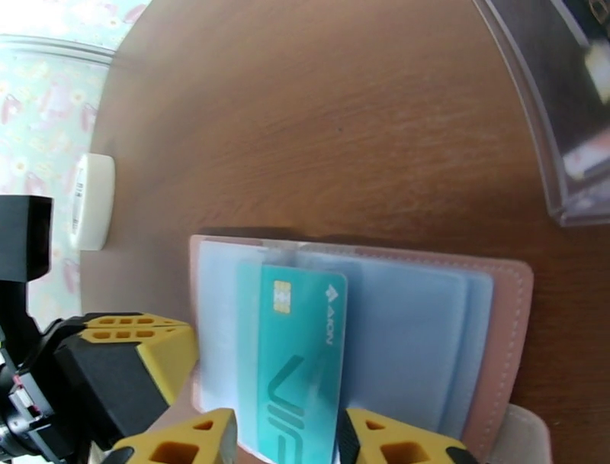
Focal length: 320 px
Is the camera more than 6.6 cm away from point <232, 141>?
A) No
B) Yes

B

Point <200, 276> vs point <355, 277>: is the first one farther from the camera?
A) Yes
B) No

A

Is it point <543, 233> or point <401, 398> that's closer to the camera?
A) point <543, 233>
B) point <401, 398>

A

